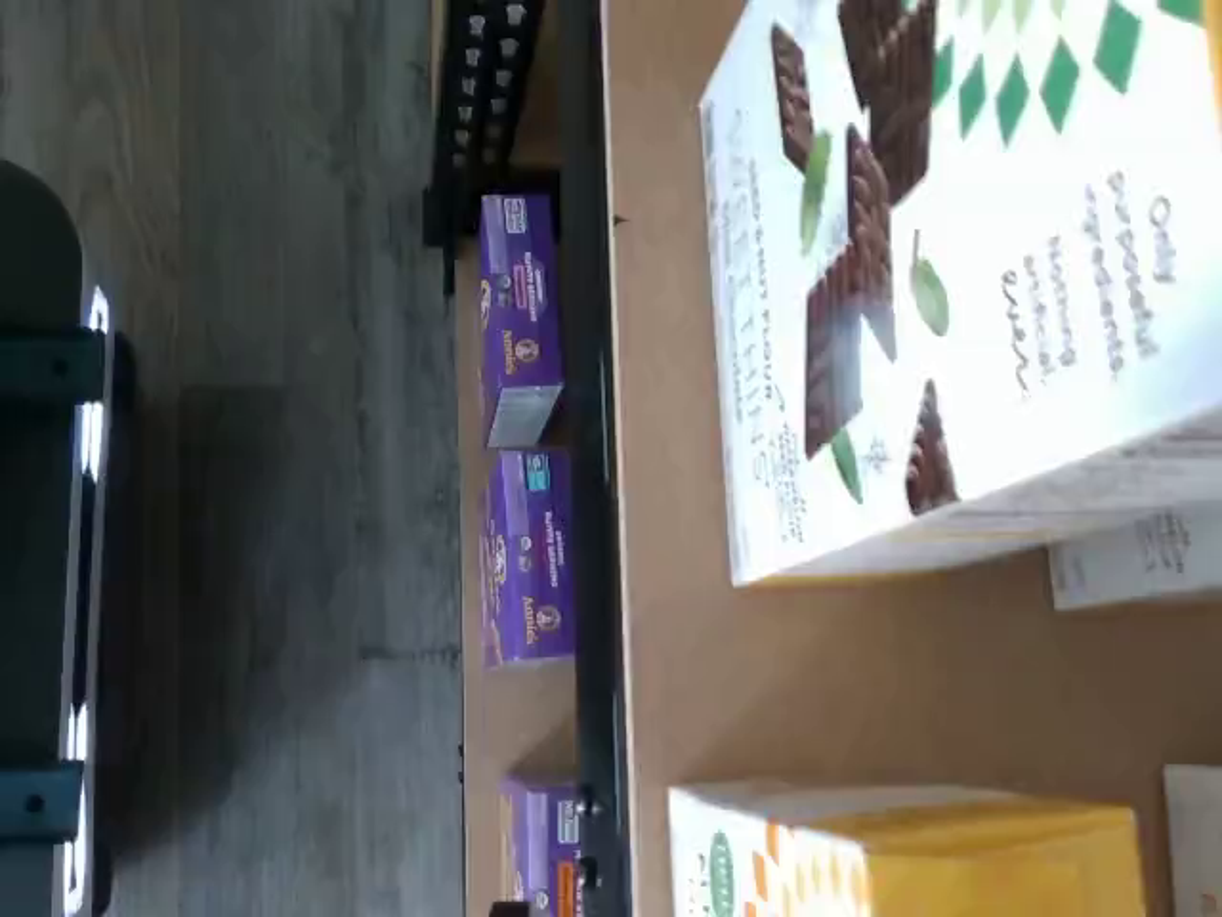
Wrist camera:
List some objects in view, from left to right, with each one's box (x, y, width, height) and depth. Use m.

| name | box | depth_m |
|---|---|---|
| purple box | [479, 195, 84, 252] | 0.778 |
| purple box | [479, 449, 96, 218] | 0.751 |
| purple box | [500, 779, 82, 138] | 0.718 |
| yellow and white box | [668, 783, 478, 134] | 0.227 |
| white snack box | [668, 781, 338, 136] | 0.246 |
| white snack box | [701, 0, 521, 585] | 0.158 |
| white snack box | [1048, 506, 174, 105] | 0.278 |

